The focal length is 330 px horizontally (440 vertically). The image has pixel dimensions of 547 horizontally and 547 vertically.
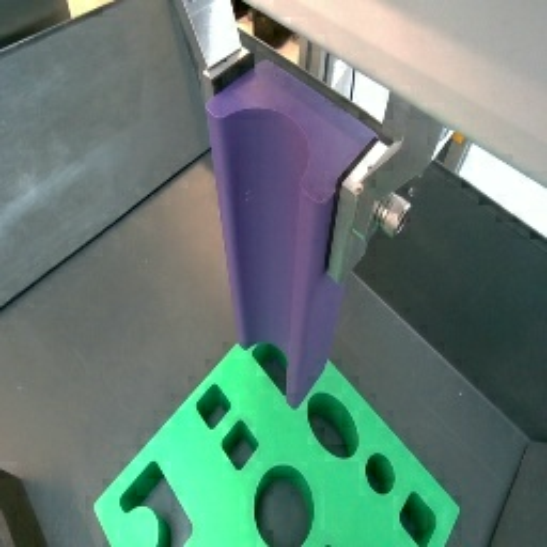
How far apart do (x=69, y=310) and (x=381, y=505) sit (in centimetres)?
40.6

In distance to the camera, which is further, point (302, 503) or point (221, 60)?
point (302, 503)

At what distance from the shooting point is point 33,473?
348 mm

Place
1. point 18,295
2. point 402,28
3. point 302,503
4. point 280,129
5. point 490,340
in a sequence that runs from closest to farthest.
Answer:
1. point 402,28
2. point 280,129
3. point 302,503
4. point 490,340
5. point 18,295

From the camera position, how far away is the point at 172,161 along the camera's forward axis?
55.0cm

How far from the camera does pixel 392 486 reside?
30.3cm

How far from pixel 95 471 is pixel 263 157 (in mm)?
338

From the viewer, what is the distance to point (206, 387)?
1.114 feet

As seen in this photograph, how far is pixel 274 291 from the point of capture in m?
0.194

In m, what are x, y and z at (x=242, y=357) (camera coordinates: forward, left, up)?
(0.355, 0.026, -0.068)

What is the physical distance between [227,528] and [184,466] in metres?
0.056

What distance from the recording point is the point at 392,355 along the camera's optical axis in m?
0.413

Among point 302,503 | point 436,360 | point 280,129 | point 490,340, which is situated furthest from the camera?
point 436,360

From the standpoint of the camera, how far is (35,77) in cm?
44.3

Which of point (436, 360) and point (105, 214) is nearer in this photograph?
point (436, 360)

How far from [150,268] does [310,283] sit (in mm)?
381

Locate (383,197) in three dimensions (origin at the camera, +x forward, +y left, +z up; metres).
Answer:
(0.113, -0.040, 0.019)

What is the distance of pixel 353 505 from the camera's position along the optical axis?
0.964 ft

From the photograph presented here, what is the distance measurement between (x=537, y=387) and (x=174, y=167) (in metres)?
0.531

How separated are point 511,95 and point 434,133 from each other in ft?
0.094

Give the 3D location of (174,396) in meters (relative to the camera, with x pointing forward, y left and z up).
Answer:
(0.387, 0.108, -0.107)

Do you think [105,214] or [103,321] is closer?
[103,321]

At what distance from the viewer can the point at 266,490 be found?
1.112 ft
